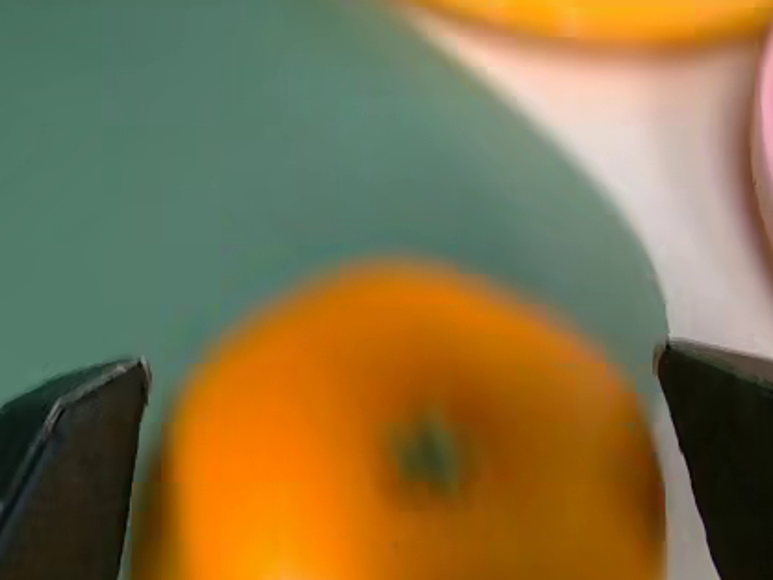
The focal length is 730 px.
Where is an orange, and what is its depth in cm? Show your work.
Location: (399, 573)
Endpoints: (139, 519), (662, 519)
Apparent size = 662 - 139 = 523 px
True size ≈ 6.4 cm
Depth = focal length · true size / apparent size = 730 · 6.4 / 523 = 8.9 cm
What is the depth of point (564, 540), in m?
0.082
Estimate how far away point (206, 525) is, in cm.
8.8
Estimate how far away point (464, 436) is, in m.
0.085
